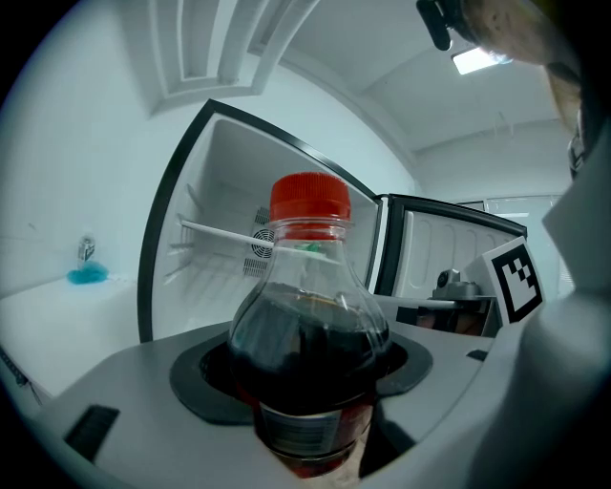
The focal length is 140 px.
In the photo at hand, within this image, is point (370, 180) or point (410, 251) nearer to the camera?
point (410, 251)

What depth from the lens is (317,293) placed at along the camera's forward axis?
90 mm

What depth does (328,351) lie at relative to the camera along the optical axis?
0.07 meters

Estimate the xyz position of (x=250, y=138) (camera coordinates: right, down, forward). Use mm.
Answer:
(-85, -167, 186)

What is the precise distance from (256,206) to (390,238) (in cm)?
34.7

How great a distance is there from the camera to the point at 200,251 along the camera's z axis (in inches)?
12.13

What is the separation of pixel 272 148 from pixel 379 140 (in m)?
1.69

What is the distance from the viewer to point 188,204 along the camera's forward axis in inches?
6.79

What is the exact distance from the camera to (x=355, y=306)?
86mm

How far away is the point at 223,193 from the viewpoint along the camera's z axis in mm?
328

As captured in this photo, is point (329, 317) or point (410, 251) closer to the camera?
point (329, 317)

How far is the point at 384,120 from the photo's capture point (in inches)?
55.80

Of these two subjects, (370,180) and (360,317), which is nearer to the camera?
(360,317)

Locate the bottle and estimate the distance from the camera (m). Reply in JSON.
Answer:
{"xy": [310, 333], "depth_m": 0.076}

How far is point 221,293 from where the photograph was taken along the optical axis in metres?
0.34

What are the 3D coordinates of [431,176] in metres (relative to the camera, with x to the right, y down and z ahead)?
(2.173, -1.205, 1.852)

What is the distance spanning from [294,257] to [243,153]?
233mm

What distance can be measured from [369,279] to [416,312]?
0.24m
